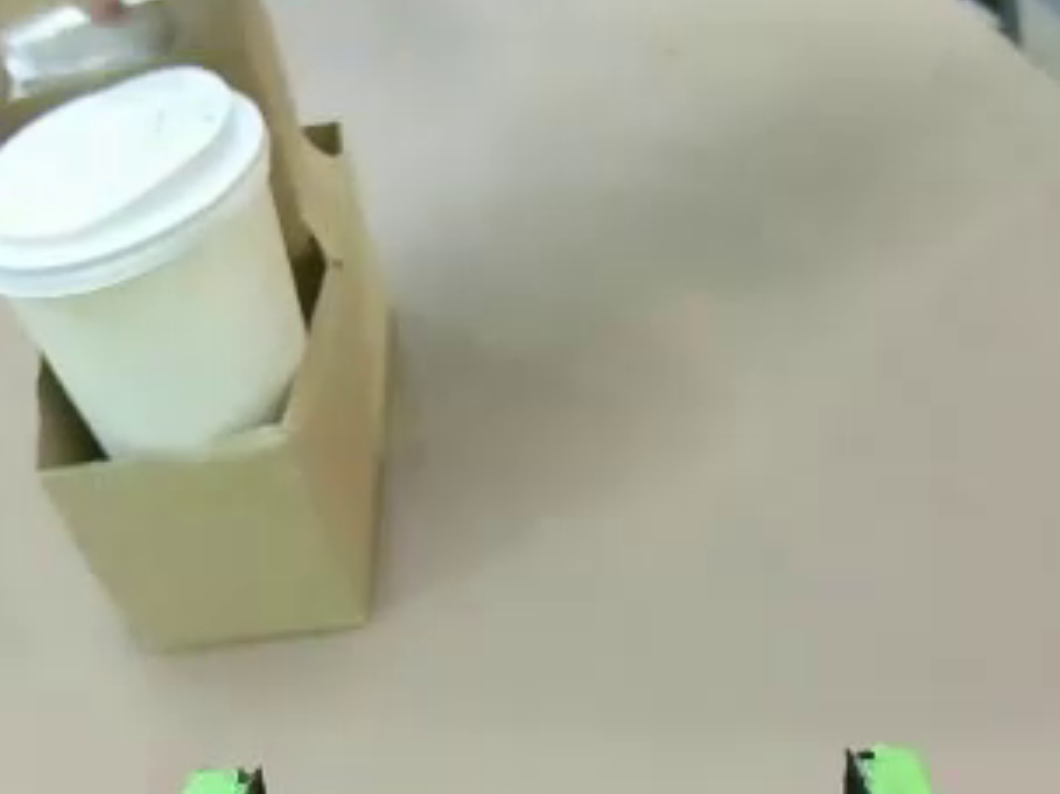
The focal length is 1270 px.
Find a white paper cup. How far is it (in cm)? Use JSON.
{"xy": [120, 218], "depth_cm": 31.4}
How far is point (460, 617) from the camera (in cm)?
41.9
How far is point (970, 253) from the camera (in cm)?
49.9
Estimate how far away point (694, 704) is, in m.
0.380
